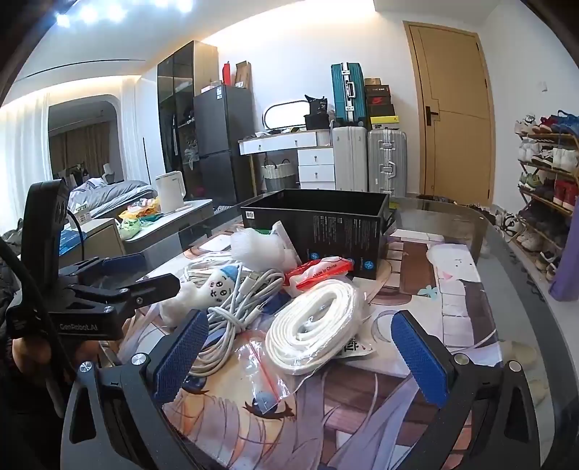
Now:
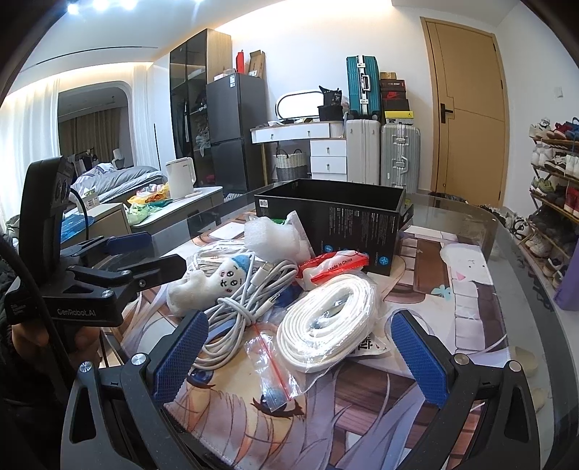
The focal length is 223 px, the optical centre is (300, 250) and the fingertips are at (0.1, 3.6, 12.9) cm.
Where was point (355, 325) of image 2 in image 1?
[339, 328]
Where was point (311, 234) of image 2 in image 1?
[296, 243]
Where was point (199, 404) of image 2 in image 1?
[194, 409]
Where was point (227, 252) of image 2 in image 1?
[216, 263]
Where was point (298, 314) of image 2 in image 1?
[285, 320]
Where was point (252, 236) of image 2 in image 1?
[238, 248]
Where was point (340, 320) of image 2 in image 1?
[324, 323]
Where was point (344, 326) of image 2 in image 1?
[328, 329]
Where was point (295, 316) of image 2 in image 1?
[282, 321]
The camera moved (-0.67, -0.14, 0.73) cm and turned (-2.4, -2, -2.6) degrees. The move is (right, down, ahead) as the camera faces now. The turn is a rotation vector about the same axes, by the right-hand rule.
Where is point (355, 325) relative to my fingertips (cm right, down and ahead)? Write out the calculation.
Match in image 1: (339, 328)
Lens distortion: too large to triangulate
Depth ≈ 12.7 cm
Right of the camera ≈ 3.4 cm
Down from the camera ≈ 4.6 cm
Offset = (right, down, depth) − fingertips = (3.4, 4.6, 12.7) − (0.1, 3.6, 12.9) = (3.3, 1.0, -0.2) cm
Between the fingers? maybe
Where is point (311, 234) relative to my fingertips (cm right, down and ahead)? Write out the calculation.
Match in image 1: (296, 243)
Lens distortion: small
With the camera's turn undone = (296, 243) rotated by (2.4, 2, 2.6) degrees = (304, 234)
Shift in x = 304 − 311 = -7 px, too small to triangulate
Depth ≈ 25.6 cm
Right of the camera = (x − centre x) × depth / focal length = (311 − 300) × 25.6 / 223 = 1.3 cm
Down from the camera = (y − centre y) × depth / focal length = (234 − 250) × 25.6 / 223 = -1.8 cm
Offset = (right, down, depth) − fingertips = (1.3, -1.8, 25.6) − (0.1, 3.6, 12.9) = (1.2, -5.4, 12.7) cm
Between the fingers? no
